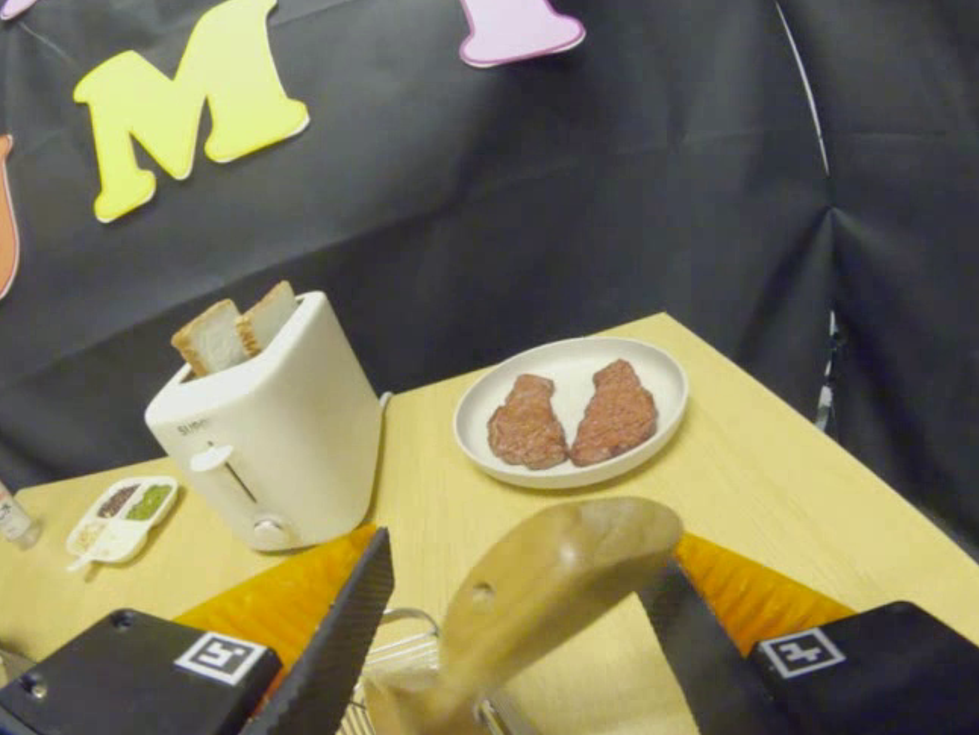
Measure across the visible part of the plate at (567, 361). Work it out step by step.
Actual size ≈ 19.3 cm
Edge pixels: (457, 442), (687, 385)
Size in the image = sqrt((687 - 457)^2 + (442 - 385)^2) = 237 px
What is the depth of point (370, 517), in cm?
35.0
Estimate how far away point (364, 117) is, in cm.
53.7
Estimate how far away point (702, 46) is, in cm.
54.1
